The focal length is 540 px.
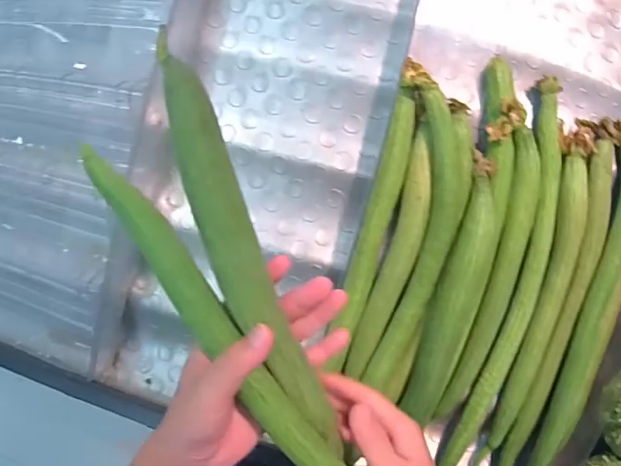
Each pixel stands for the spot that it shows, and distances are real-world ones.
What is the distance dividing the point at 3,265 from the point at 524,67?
2.298 ft

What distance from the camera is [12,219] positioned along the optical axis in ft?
2.110

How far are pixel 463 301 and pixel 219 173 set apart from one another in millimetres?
312

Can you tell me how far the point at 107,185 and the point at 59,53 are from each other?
1.102ft

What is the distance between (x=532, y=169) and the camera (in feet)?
1.800

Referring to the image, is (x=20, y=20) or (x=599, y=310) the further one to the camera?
(x=20, y=20)

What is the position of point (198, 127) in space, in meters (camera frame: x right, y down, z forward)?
(-0.069, -0.068, 0.335)

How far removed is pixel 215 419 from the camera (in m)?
0.346

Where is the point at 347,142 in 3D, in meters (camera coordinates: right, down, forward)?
(0.043, -0.101, 0.604)

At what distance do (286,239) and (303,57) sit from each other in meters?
0.211

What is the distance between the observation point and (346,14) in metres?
0.583

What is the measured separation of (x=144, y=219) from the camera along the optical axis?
0.373 meters

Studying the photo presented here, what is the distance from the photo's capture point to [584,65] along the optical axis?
1.807 feet

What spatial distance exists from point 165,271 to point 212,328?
52 mm

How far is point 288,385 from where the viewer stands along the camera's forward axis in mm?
365

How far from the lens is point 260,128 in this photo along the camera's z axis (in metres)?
0.613

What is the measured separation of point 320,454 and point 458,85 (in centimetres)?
41.3

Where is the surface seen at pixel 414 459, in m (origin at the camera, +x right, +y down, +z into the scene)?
(0.083, 0.170, 0.386)

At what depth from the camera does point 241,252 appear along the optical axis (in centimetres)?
33.9
